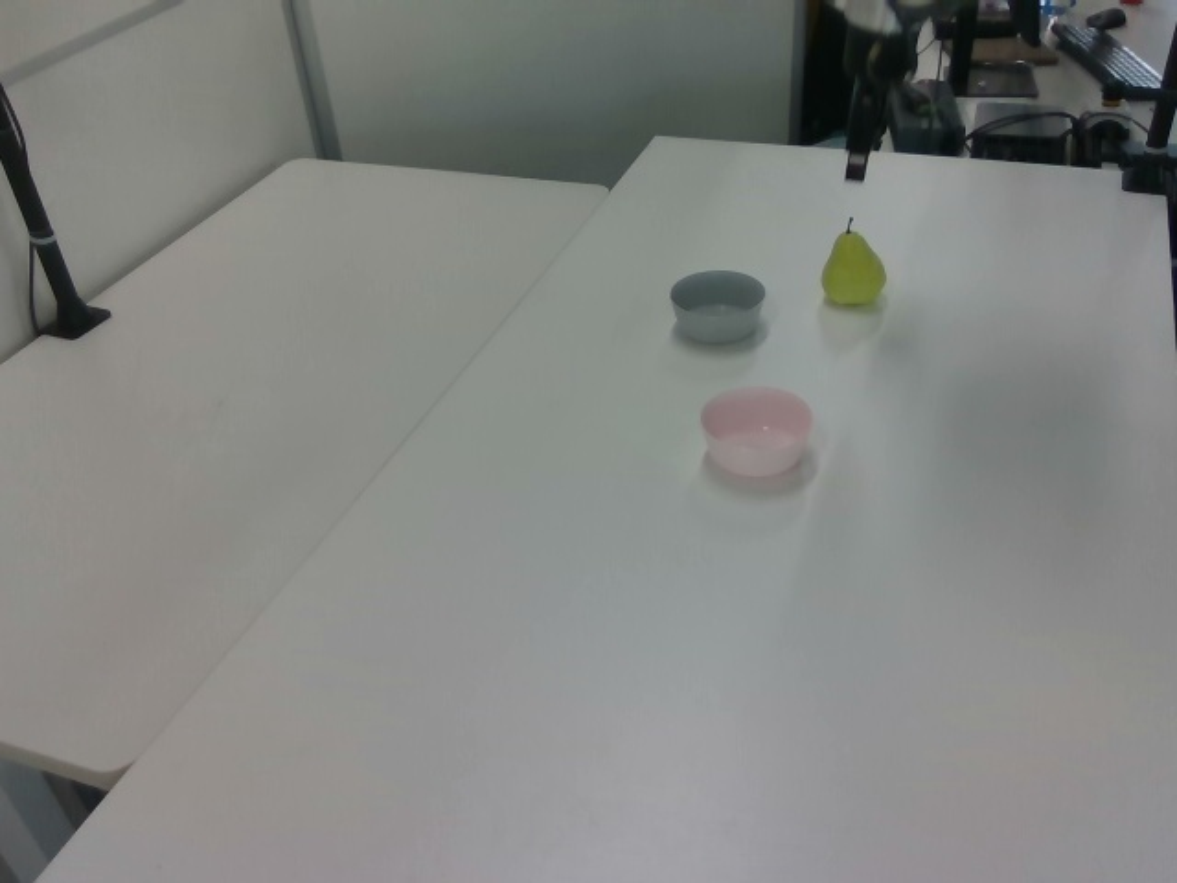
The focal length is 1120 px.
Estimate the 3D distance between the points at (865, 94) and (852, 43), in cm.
5.5
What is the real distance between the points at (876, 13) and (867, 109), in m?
0.10
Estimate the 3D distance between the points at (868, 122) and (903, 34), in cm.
9.6
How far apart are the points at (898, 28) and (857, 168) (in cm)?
15.3
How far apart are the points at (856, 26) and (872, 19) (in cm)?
4.5
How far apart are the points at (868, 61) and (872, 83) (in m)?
0.02
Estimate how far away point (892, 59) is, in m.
1.18
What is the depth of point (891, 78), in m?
1.19
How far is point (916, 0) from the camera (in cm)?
102.0
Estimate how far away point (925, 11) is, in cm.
103.1
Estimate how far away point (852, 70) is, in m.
1.20
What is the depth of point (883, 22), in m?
1.15
